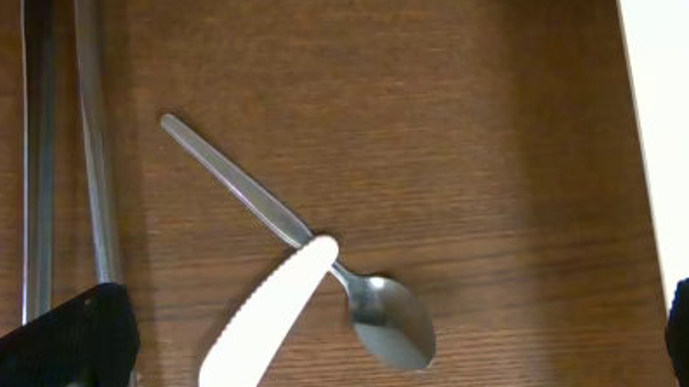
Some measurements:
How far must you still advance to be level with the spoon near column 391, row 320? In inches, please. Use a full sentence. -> Looking down the gripper's axis, the fingertips are behind the spoon near column 391, row 320 by 3.4 inches.
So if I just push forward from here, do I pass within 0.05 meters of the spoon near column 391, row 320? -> no
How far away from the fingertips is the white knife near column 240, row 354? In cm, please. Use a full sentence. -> Distance from the claw tips to the white knife near column 240, row 354 is estimated at 15.0 centimeters.
